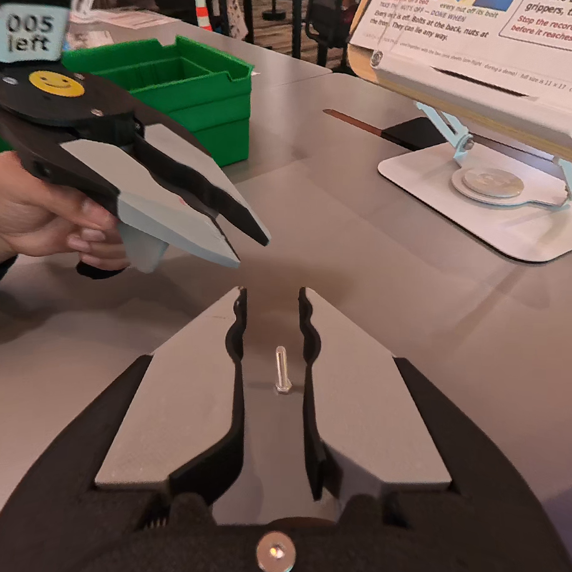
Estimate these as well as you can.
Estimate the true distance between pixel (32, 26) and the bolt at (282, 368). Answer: approx. 23.0 centimetres
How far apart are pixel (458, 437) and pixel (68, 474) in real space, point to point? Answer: approx. 7.9 centimetres
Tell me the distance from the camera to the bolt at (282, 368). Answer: approx. 22.2 centimetres
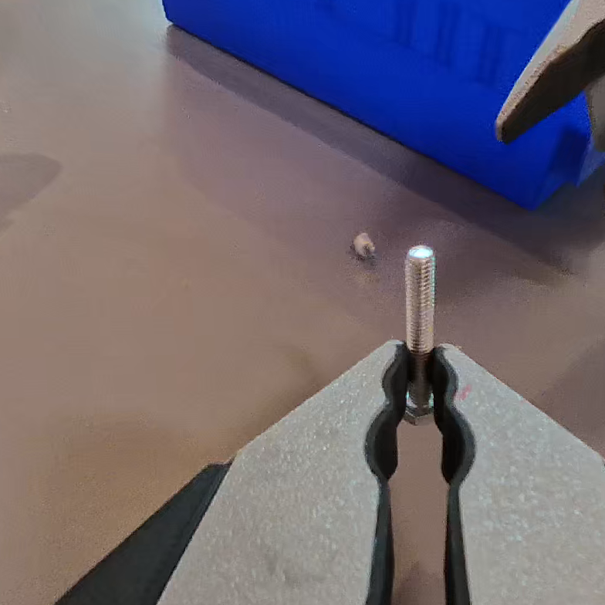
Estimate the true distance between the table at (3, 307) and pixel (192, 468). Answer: approx. 10.2 centimetres
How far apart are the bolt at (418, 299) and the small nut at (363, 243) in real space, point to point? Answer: approx. 15.4 centimetres
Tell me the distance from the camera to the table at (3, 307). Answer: approx. 25.6 centimetres
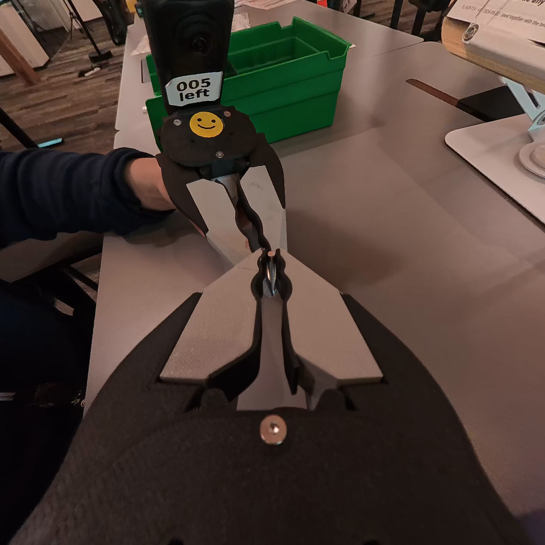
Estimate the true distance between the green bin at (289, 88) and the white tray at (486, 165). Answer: approx. 27.9 centimetres
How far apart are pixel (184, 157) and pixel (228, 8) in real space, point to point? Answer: approx. 8.4 centimetres
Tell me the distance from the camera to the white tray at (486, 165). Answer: approx. 29.0 centimetres
